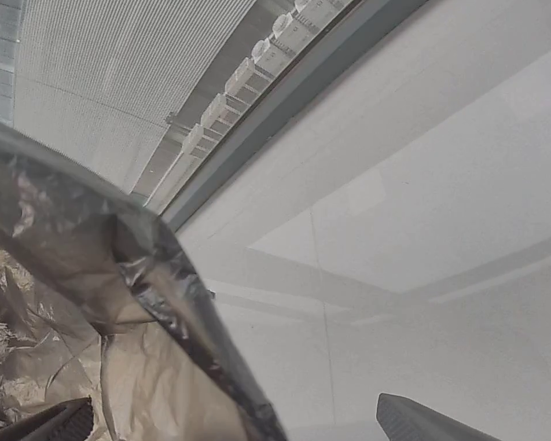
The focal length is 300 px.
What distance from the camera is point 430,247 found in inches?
13.90

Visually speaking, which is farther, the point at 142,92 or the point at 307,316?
the point at 142,92

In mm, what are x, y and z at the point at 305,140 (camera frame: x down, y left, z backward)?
(-161, -63, -611)

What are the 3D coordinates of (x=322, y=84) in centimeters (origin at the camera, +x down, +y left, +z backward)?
(-27.7, -9.9, -59.3)

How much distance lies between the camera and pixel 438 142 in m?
0.380

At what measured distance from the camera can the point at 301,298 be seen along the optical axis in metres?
0.495

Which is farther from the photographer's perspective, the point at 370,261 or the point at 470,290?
the point at 370,261

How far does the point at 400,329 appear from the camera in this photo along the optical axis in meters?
0.351

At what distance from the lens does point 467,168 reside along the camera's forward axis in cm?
33.9

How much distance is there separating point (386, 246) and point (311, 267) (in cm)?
14.1

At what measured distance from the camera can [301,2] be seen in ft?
1.653

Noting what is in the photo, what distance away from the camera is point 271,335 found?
0.527 m

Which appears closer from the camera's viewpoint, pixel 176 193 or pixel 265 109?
pixel 265 109

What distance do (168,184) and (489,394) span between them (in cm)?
92.1

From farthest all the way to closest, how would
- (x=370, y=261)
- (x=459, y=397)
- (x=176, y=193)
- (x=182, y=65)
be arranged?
(x=176, y=193) → (x=182, y=65) → (x=370, y=261) → (x=459, y=397)

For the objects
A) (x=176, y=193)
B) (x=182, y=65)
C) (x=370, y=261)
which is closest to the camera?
(x=370, y=261)

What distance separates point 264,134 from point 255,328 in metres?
0.434

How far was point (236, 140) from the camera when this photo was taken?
73.9cm

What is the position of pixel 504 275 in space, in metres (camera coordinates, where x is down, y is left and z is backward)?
(0.051, -0.243, -0.275)

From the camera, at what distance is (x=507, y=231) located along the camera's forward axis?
11.20 inches

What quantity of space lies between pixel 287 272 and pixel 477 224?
12.73 inches

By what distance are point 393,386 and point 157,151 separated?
77.6cm

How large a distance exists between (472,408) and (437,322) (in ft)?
0.344
